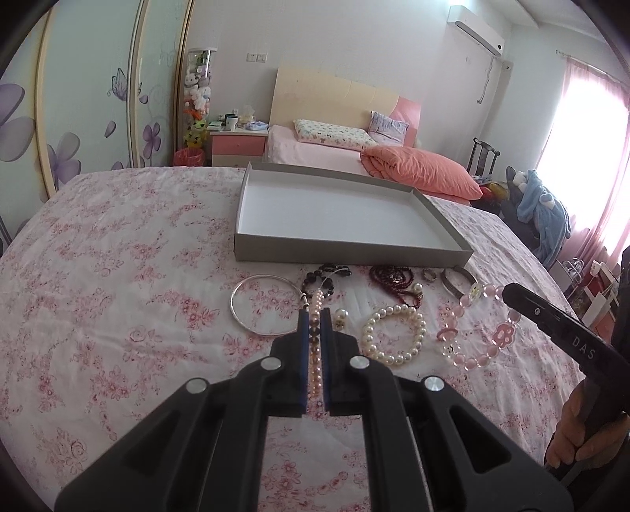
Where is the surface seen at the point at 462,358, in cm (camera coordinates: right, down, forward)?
(15.2, 10.4, 19.7)

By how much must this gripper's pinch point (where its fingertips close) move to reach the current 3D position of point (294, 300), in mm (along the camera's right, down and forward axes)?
(-18, 6, 92)

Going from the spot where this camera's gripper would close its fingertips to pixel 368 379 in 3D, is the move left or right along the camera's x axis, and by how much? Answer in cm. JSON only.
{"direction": "right", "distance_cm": 1.7}

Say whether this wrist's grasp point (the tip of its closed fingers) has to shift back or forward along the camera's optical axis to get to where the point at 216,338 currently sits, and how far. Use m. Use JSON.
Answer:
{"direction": "forward", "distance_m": 0.044}

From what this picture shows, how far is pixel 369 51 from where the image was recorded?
1607 mm

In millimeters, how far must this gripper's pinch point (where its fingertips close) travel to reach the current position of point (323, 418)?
81

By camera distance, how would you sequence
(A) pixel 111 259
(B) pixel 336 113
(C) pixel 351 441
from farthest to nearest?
(B) pixel 336 113
(A) pixel 111 259
(C) pixel 351 441

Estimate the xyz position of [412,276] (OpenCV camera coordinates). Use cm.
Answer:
(12.1, 2.4, 28.0)

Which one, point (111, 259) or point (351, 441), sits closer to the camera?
point (351, 441)

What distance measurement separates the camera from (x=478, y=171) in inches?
84.45

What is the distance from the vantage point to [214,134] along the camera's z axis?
161.1cm

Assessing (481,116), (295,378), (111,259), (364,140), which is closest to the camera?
(295,378)

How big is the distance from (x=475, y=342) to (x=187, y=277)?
1.038 feet

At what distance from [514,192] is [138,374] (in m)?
2.424

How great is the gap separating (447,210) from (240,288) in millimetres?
485

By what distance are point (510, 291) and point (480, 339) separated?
0.351ft

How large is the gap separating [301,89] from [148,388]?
7.364 ft

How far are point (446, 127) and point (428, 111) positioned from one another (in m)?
0.356

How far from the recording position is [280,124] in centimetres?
191.9

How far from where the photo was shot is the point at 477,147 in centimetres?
202.7

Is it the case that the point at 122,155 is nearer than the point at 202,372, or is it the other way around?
the point at 202,372

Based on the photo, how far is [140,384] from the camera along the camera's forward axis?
0.125 metres

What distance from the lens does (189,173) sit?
1.258 feet

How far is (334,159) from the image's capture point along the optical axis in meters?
1.506

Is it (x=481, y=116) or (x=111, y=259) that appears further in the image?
(x=481, y=116)

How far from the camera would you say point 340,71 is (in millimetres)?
1732

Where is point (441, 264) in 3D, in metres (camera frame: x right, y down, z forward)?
(0.177, 0.010, 0.303)
